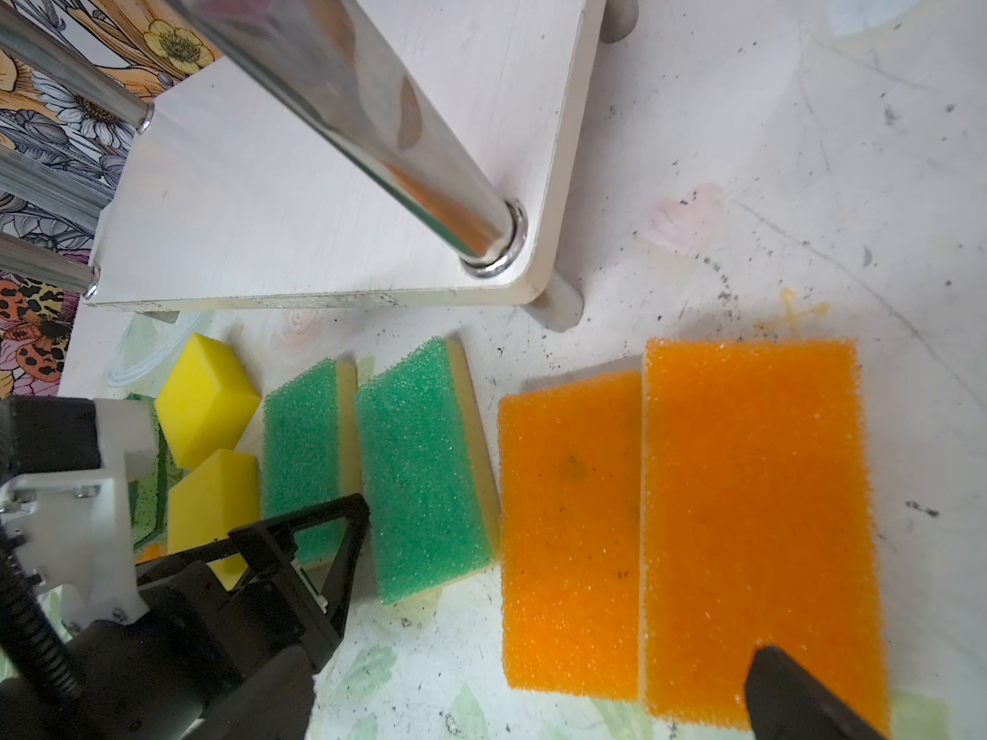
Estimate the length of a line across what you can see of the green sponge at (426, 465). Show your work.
Actual size ≈ 11.5 cm
Opposite edges: (411, 354), (443, 583)
Size in the image = √((443 - 411)² + (583 - 354)²) = 231 px
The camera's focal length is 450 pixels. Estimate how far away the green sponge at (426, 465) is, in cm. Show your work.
Depth = focal length × actual size / size in the image = 450 × 11.5 / 231 = 22.4 cm
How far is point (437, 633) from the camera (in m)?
0.227
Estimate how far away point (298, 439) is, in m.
0.281
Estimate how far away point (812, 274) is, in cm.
17.5
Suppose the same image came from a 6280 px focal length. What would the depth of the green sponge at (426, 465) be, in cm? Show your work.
Depth = focal length × actual size / size in the image = 6280 × 11.5 / 231 = 312.6 cm
